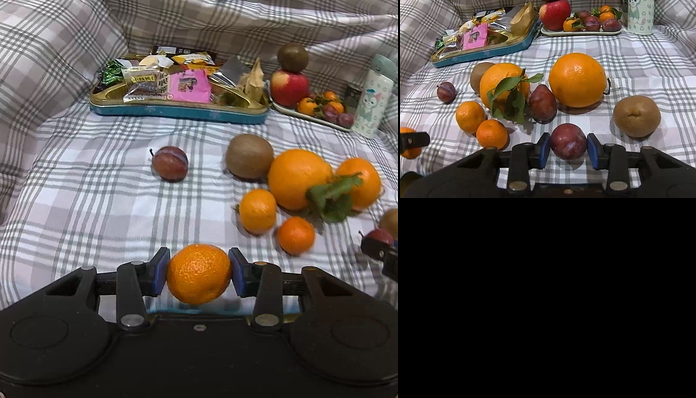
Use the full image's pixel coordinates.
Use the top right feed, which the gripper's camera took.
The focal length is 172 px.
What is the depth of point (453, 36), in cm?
34.2
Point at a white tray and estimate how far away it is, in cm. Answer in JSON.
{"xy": [581, 32], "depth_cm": 35.5}
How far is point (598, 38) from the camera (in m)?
0.348
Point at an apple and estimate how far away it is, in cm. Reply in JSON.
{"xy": [555, 14], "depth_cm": 35.4}
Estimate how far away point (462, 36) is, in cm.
35.0
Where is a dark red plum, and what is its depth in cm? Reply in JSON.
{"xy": [569, 142], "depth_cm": 12.6}
